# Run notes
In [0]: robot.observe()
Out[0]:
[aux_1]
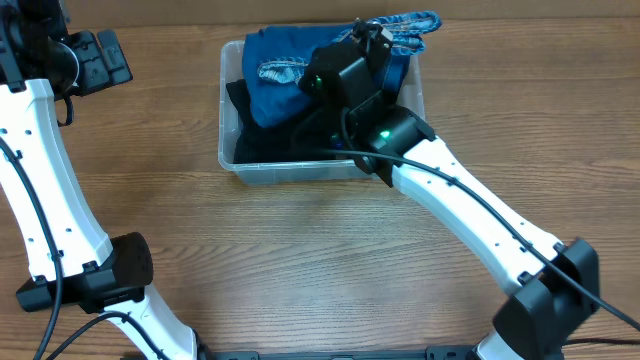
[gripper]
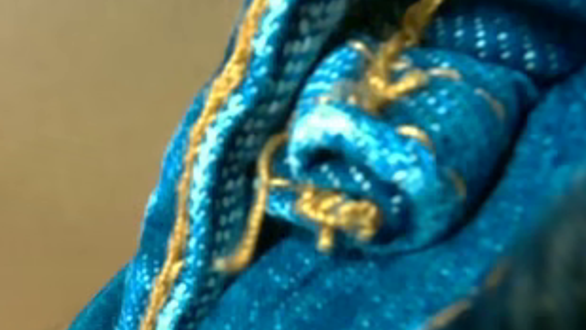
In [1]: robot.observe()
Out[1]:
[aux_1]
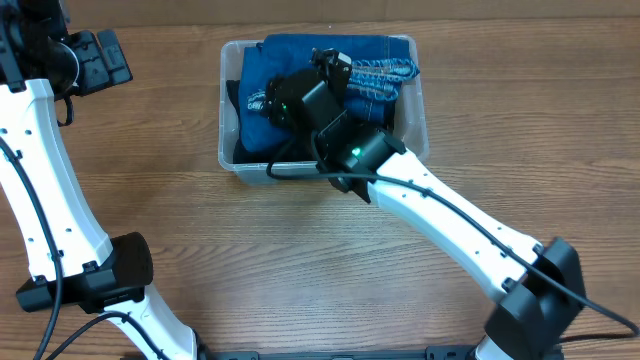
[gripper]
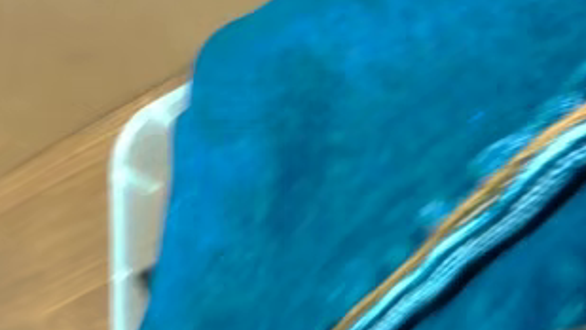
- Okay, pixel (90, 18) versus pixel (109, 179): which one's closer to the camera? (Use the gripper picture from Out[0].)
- pixel (90, 18)
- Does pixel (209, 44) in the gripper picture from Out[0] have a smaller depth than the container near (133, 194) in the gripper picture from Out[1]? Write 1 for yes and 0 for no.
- 0
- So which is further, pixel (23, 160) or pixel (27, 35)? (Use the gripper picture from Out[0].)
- pixel (23, 160)
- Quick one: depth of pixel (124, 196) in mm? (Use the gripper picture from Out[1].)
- 299 mm
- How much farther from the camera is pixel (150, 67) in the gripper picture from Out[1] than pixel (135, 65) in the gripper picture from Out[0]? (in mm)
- 117 mm
